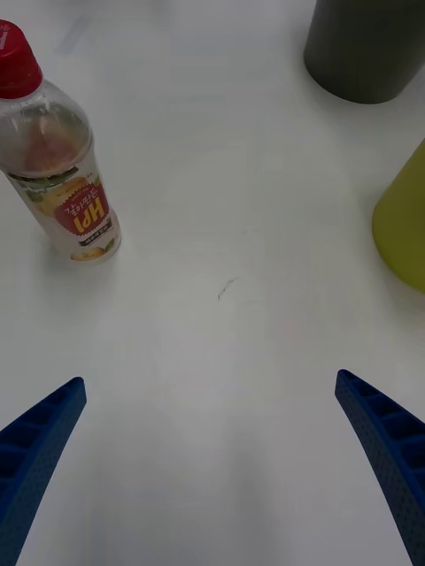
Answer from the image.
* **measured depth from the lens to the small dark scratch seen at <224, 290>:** 35.8cm
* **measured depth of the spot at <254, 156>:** 42.3cm
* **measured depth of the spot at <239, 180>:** 40.9cm
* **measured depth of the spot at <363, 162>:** 43.6cm
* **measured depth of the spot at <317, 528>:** 29.1cm
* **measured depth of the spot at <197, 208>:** 39.0cm
